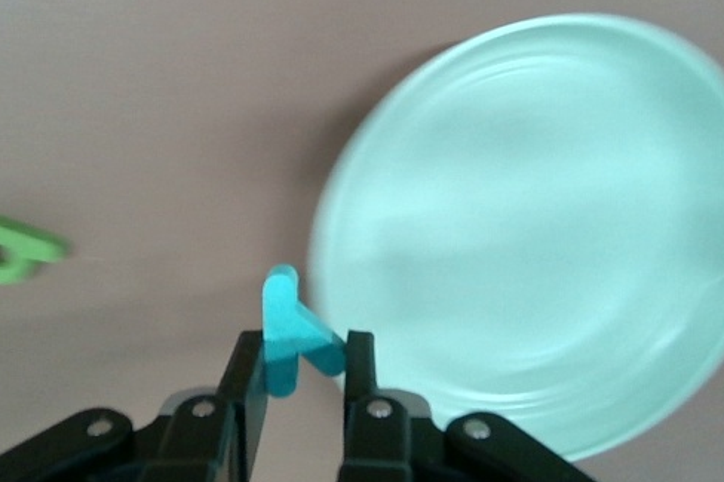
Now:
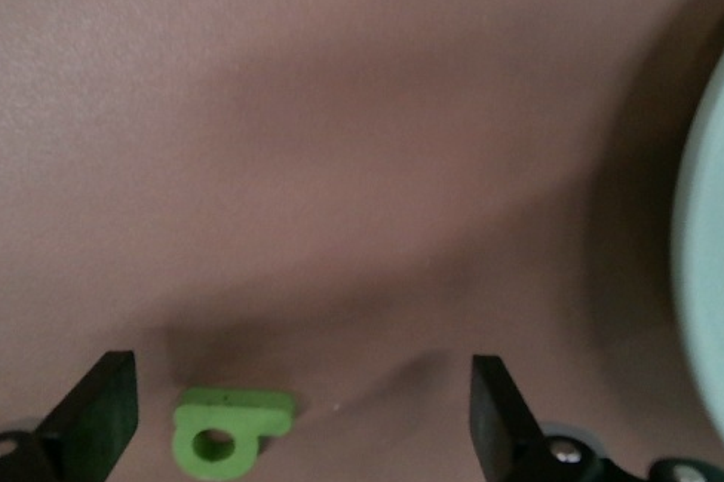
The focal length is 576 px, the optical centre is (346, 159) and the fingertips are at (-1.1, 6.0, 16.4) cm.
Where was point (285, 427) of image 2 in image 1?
[55, 258]
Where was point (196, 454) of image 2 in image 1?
out of view
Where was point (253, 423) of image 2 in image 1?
[29, 249]
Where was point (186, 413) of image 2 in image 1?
out of view
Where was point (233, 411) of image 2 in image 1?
[17, 236]
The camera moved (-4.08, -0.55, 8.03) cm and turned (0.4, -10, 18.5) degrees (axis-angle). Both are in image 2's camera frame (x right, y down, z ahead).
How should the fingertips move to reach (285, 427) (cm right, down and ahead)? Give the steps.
Match in image 1: (55, 258)
Lens distortion: small
With the camera's turn undone = (55, 258) rotated by (-0.4, 10, -18.5) degrees = (213, 322)
Shift in y = 322 - 427 = -105 px
Pixels from centre = 322 - 159 = 163 px
Depth = (focal length · move down - pixels from centre · move ahead) / shift = (576 · (-0.55) - 163 · 8.03) / (-105) = (-316.8 - 1308.89) / (-105) = -1625.69 / (-105) = 15.5 cm
Right of the camera = (x - centre x) · depth / focal length = (285 - 346) · 15.5 / 576 = -1.6 cm
Down from the camera = (y - centre y) · depth / focal length = (427 - 159) · 15.5 / 576 = 7.2 cm
Offset = (right, down, depth) - fingertips = (-1.6, 7.2, 15.5) - (-1.1, 6.0, 16.4) = (-0.5, 1.2, -0.9) cm
If I closed now, would that point be between the fingertips? maybe
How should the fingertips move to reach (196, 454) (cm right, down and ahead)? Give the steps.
Match in image 1: out of view, so can't triangulate
Depth by eye ≈ 15.8 cm
Right of the camera = (x - centre x) · depth / focal length = (196 - 346) · 15.8 / 576 = -4.1 cm
Down from the camera = (y - centre y) · depth / focal length = (454 - 159) · 15.8 / 576 = 8.1 cm
Offset = (right, down, depth) - fingertips = (-4.1, 8.1, 15.8) - (-1.1, 6.0, 16.4) = (-3.0, 2.1, -0.6) cm
If I closed now, would that point be between the fingertips? no
